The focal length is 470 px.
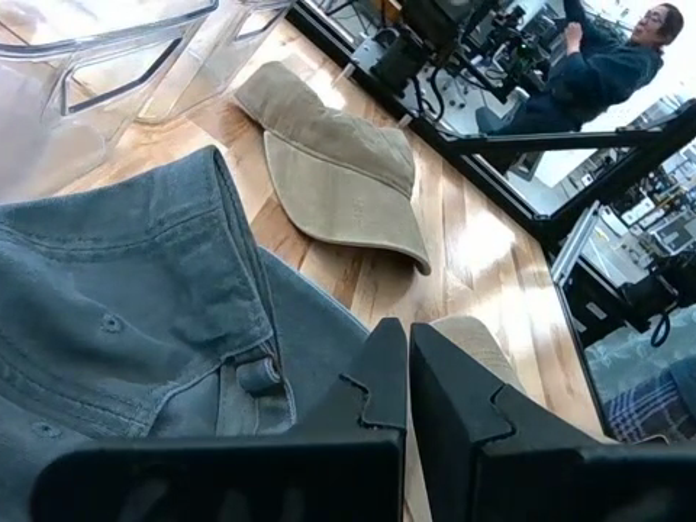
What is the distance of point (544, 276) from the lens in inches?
26.22

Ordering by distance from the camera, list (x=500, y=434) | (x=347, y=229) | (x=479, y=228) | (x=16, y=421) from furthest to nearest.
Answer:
(x=479, y=228), (x=347, y=229), (x=16, y=421), (x=500, y=434)

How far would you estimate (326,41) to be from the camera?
0.711 metres

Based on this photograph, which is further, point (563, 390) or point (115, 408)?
point (563, 390)

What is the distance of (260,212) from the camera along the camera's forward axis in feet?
1.055

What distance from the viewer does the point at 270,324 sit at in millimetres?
205

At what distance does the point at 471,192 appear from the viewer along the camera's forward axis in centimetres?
69.9

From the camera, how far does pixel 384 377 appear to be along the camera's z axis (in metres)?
0.076

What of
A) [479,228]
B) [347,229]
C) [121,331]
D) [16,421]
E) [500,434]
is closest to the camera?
[500,434]

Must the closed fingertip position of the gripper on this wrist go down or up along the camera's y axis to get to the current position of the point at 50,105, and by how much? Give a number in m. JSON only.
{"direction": "up", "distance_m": 0.078}

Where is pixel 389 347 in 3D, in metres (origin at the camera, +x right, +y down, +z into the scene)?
(0.008, 0.016, 0.089)

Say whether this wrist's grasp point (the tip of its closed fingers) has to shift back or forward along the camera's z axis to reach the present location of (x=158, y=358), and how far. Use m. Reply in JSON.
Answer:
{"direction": "forward", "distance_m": 0.083}

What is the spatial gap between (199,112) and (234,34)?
0.198 ft

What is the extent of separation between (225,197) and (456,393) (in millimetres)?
162

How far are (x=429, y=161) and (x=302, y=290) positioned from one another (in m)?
0.475

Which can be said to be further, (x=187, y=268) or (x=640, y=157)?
(x=640, y=157)

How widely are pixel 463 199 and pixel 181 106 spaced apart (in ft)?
1.370

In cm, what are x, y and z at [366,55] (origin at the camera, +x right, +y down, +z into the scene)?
(2.8, -31.5, 72.1)

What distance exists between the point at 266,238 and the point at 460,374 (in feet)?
0.799

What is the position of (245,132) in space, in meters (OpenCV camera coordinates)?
(-0.079, -0.100, 0.372)

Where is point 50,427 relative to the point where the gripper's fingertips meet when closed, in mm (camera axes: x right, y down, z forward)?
(-108, 30, 38)

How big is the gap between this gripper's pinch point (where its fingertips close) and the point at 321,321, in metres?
0.132

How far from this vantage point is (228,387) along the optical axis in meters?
0.201

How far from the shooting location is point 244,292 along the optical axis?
20.2 cm

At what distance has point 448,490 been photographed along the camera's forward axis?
2.82 inches

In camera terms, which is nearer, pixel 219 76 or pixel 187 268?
pixel 187 268

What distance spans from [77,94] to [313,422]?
189 mm
